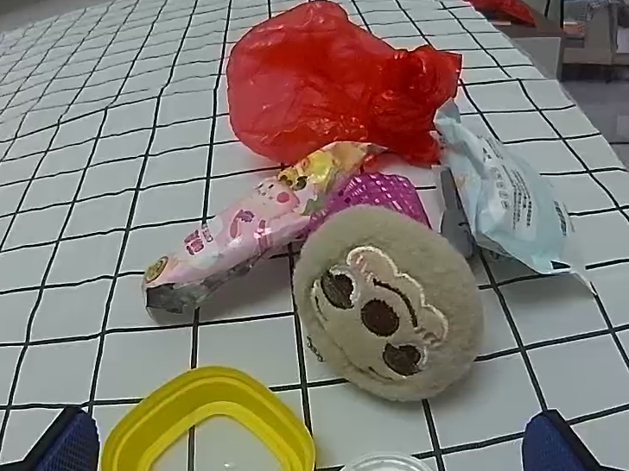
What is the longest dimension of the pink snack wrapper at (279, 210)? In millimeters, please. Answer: about 117 millimeters
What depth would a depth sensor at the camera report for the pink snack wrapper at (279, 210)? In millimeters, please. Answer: about 228 millimeters
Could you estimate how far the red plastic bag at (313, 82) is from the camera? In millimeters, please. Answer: about 287 millimeters
